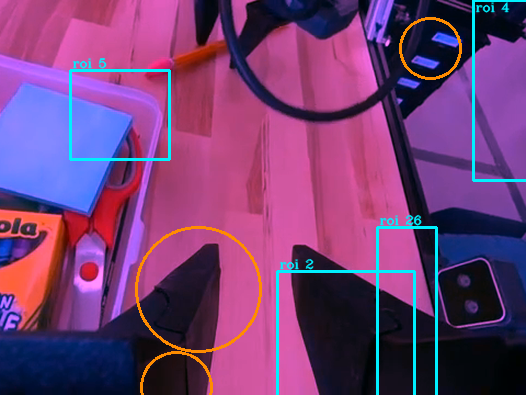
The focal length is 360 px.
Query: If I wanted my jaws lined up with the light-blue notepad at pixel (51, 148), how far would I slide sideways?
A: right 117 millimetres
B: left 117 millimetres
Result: B
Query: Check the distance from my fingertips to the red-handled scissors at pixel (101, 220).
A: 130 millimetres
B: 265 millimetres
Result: A
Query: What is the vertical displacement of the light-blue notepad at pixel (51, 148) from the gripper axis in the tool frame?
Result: Up 12 millimetres
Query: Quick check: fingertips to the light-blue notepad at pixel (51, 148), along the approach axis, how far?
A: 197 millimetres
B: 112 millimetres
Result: B
